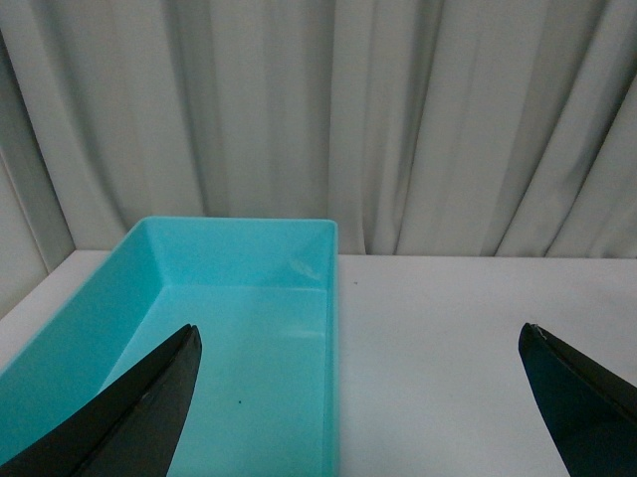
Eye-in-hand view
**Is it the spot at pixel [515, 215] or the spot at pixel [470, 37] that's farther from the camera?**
the spot at pixel [515, 215]

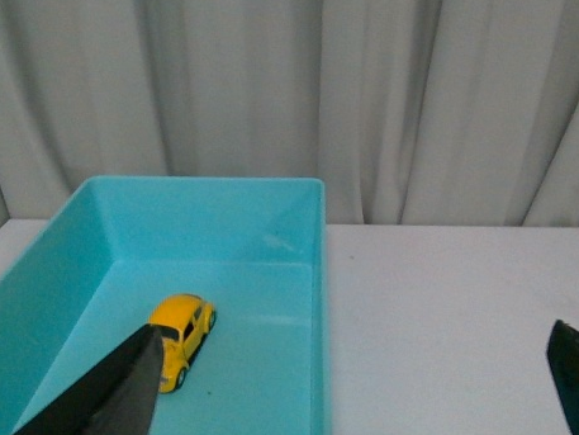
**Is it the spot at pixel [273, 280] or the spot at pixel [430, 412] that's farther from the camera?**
the spot at pixel [273, 280]

